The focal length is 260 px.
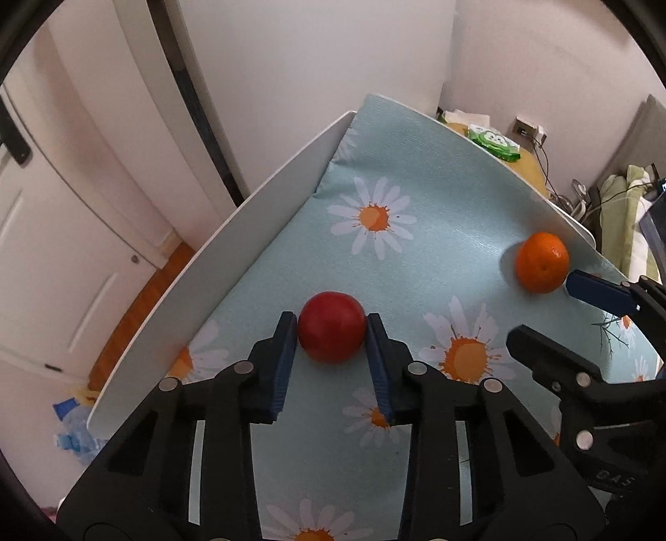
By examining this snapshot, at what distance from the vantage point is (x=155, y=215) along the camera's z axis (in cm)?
88.1

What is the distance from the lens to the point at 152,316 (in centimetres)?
9.4

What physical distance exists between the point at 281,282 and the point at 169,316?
0.208 ft

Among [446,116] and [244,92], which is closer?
[244,92]

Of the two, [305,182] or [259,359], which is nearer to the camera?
[259,359]

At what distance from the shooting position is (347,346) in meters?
0.10

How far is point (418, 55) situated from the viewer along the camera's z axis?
41.0 cm

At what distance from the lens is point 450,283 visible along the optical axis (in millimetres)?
133

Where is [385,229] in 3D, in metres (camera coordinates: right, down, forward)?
(0.033, -0.015, 0.152)

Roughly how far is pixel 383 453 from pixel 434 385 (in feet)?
0.20

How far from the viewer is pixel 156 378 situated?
0.11 meters

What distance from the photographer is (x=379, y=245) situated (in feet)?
0.48

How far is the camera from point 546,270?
4.10 inches

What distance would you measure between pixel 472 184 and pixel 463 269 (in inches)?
2.00

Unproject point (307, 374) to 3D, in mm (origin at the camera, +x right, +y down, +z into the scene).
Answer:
(-11, 59, 116)

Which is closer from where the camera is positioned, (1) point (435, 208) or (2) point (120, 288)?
(1) point (435, 208)

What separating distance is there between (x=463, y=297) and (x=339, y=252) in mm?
76

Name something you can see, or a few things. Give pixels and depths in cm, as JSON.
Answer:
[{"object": "round red fruit", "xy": [331, 327], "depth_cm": 10.3}, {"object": "pale blue daisy-print tablecloth", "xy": [437, 199], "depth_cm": 14.8}, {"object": "orange", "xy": [542, 261], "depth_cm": 10.6}]
